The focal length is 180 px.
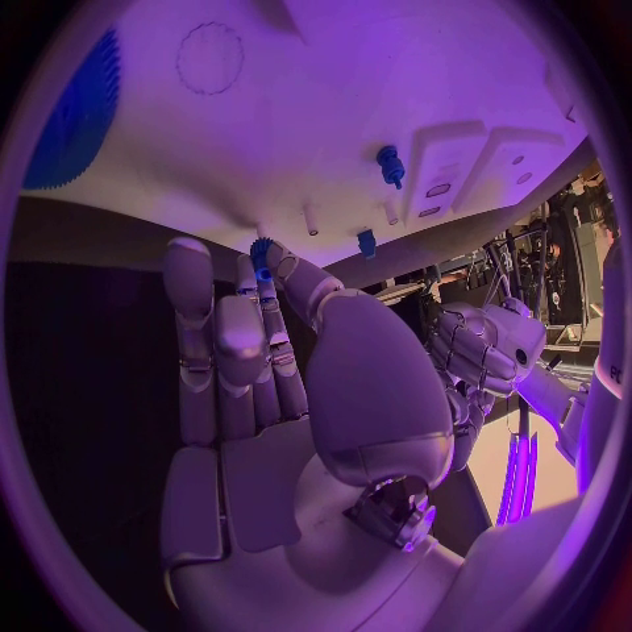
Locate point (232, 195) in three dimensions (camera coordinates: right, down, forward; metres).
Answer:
(-0.049, -0.060, 0.094)

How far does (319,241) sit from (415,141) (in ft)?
0.420

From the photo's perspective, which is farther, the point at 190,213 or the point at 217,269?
the point at 217,269

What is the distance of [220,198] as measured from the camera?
0.092 m

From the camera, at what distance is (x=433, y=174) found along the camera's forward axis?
97 mm

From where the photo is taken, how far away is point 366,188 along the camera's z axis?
0.120 meters

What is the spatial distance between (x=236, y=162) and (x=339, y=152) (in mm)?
56

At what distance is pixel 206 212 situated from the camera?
0.099 meters

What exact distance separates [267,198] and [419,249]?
322 mm

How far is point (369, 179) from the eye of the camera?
11.0 cm

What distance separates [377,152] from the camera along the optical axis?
0.086 m

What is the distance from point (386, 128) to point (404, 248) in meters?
0.252

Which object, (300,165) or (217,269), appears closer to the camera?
(300,165)

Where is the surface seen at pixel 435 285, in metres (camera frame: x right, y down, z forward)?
(0.971, -0.196, 1.191)

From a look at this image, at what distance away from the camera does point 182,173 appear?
0.212 ft

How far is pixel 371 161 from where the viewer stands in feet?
0.307

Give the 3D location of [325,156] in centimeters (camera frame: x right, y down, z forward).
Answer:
(0.8, -7.3, 8.5)

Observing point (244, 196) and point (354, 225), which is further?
point (354, 225)

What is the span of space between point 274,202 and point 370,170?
69 millimetres

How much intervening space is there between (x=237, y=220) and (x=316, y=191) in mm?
60

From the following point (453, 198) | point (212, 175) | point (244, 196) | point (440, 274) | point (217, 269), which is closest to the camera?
point (212, 175)

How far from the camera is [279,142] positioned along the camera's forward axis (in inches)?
2.79

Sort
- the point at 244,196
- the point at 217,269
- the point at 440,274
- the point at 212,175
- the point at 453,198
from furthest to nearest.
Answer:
1. the point at 440,274
2. the point at 217,269
3. the point at 453,198
4. the point at 244,196
5. the point at 212,175
